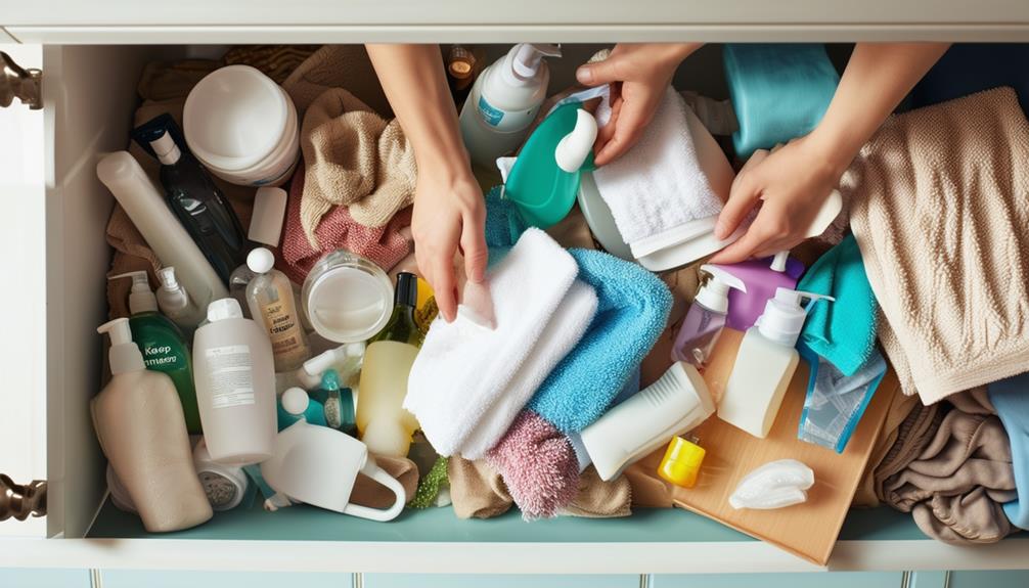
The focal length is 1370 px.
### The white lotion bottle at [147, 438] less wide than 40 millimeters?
no

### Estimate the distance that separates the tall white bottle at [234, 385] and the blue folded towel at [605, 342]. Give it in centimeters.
roughly 37.9 centimeters

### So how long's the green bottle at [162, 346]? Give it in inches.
That's around 7.0 inches.

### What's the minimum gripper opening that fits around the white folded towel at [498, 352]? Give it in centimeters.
About 12.1 centimeters.

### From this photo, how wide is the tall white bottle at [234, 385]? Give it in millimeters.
Maybe 78 millimeters.

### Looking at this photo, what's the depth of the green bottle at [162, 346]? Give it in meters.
I'd say 1.411 meters.

